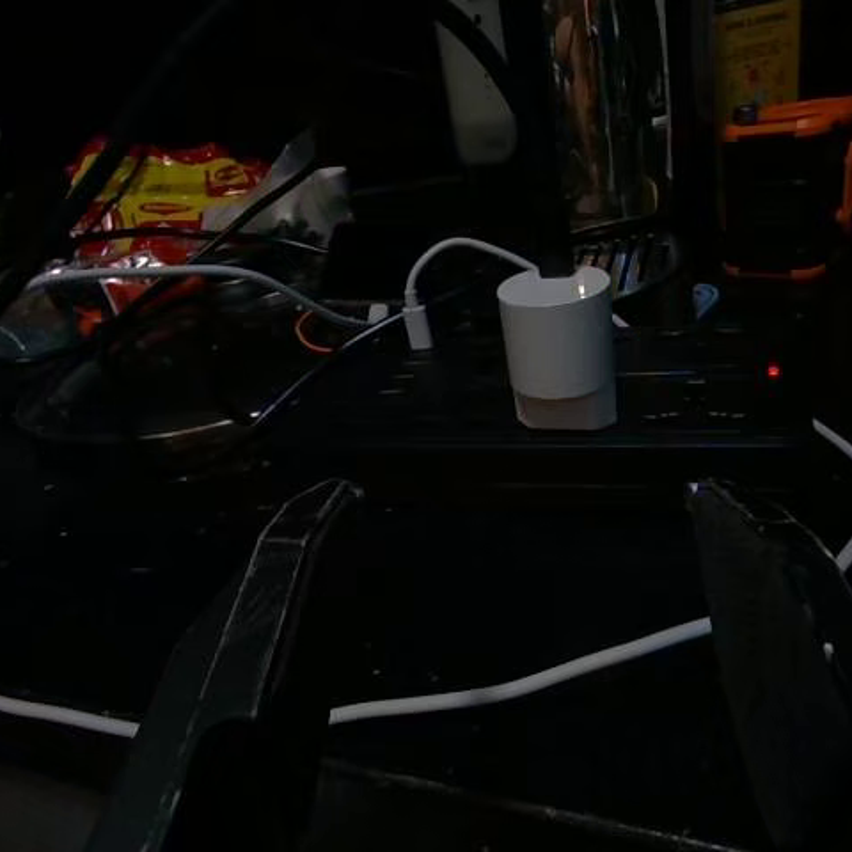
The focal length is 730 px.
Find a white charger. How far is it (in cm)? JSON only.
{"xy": [558, 350], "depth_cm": 21.6}
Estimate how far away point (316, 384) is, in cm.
31.2
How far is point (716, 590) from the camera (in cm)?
9.8
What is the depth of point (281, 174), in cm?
51.6
